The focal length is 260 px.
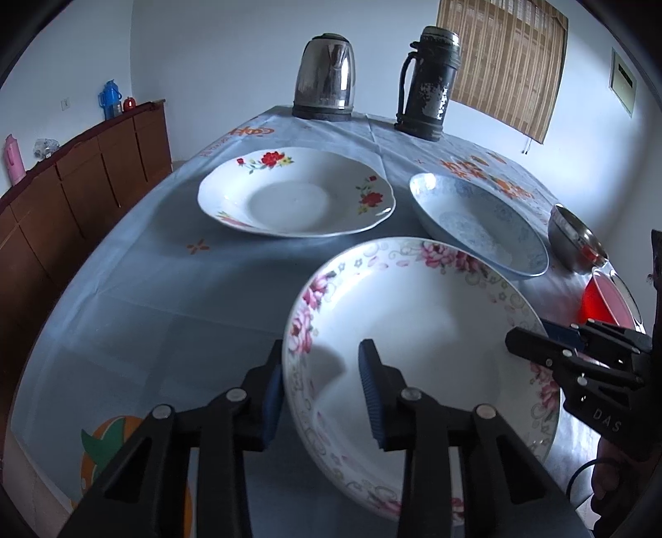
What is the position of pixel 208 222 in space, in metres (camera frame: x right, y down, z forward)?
(-0.103, -0.054, 0.206)

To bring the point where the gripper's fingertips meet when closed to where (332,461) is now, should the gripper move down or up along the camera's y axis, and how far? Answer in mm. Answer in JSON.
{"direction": "down", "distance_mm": 33}

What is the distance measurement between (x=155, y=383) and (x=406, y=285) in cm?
16.8

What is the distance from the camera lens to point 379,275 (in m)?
0.16

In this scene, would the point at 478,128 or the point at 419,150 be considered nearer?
the point at 419,150

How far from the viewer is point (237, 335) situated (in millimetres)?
140

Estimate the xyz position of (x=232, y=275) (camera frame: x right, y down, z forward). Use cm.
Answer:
(-6.3, -0.5, 16.9)

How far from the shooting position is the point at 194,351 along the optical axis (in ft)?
0.42

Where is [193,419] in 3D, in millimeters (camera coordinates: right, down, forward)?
(-43, 45, 66)

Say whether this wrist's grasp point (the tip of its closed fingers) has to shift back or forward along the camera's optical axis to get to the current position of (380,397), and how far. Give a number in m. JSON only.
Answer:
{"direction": "back", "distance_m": 0.053}

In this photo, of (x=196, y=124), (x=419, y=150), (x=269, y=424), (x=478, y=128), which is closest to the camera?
(x=269, y=424)

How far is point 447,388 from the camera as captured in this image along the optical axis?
0.414ft

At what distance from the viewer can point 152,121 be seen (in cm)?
144.7

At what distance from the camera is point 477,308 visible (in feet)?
0.52

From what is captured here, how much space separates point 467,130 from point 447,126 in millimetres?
172

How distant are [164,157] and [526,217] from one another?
2.58 metres

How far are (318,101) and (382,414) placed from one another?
0.65 meters

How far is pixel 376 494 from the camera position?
7.2 cm

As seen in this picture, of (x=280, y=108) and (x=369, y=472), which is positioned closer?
(x=369, y=472)

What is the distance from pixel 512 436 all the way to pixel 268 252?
18.3cm

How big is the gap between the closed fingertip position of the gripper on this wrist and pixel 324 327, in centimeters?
1.2

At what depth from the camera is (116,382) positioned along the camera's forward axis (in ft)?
0.34

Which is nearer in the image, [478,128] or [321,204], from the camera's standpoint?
[321,204]

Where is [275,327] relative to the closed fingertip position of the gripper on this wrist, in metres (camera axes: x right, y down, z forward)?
(-0.028, -0.008, 0.015)

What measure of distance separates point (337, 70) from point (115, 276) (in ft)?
2.01

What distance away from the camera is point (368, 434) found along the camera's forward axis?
0.10 m

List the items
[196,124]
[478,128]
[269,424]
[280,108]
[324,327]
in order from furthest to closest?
[196,124] > [478,128] > [280,108] > [324,327] > [269,424]
